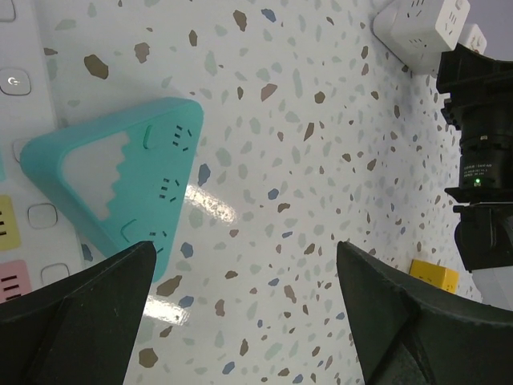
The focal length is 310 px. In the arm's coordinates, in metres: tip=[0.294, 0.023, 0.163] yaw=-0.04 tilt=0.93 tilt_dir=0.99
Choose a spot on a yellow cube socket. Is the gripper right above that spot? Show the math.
Yellow cube socket: at (10, 233)
Spot straight below the gripper: (163, 216)
Error right in the picture ≈ -0.095 m
Error up in the picture ≈ -0.004 m
Picture right, in the arm's axes = (cos(yaw), sin(yaw)) = (cos(-0.04), sin(-0.04)) = (0.999, -0.040)
Picture up, in the arm's axes = (-sin(yaw), cos(yaw)) = (0.040, 0.999)
Move = error right × picture right + error up × picture up = -0.095 × (0.999, -0.040) + (-0.004) × (0.040, 0.999) = (-0.095, 0.000) m
Goal = tip + move = (0.294, 0.023) + (-0.095, 0.000) = (0.199, 0.023) m
Distance to move = √((-0.095)² + 0.000²) = 0.095 m
Lined up (within 0.02 m)? 0.095 ≥ 0.02, so no
